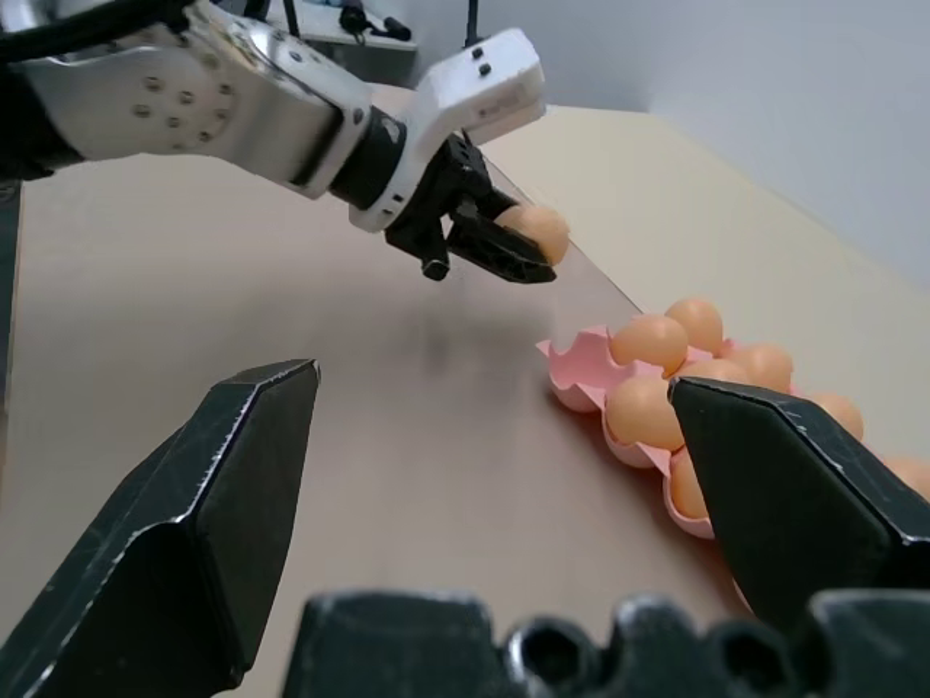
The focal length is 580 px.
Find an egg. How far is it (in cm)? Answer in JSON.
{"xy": [637, 410], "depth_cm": 27.5}
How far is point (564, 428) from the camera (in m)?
0.316
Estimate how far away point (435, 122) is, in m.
0.268
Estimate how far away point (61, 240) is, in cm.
34.5
